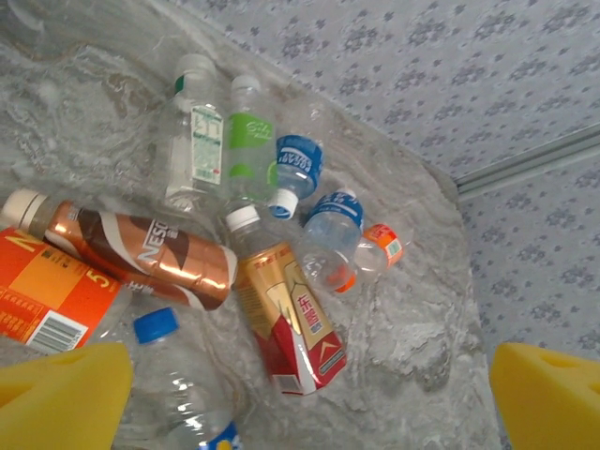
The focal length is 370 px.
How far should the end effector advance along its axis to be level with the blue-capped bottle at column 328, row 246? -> roughly 261 mm
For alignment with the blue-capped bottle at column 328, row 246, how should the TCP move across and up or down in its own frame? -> 20 mm right, then 109 mm down
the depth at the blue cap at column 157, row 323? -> roughly 258 mm
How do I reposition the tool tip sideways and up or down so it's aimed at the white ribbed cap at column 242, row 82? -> 74 mm left, then 40 mm up
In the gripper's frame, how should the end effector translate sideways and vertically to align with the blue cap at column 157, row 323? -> 107 mm left, then 102 mm down
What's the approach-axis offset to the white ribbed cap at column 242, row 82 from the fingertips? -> roughly 365 mm
